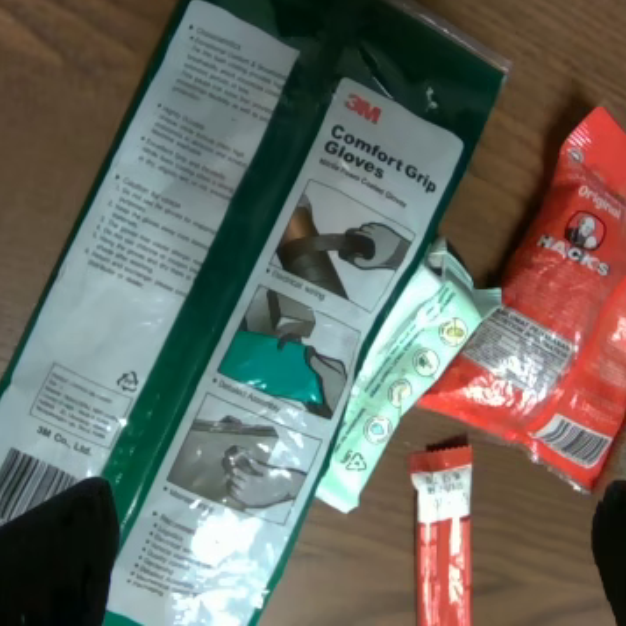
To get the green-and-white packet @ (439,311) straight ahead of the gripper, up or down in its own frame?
down

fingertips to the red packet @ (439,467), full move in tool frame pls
4.4 cm right, 12.3 cm down, 15.0 cm forward

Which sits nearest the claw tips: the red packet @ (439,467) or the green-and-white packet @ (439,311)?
green-and-white packet

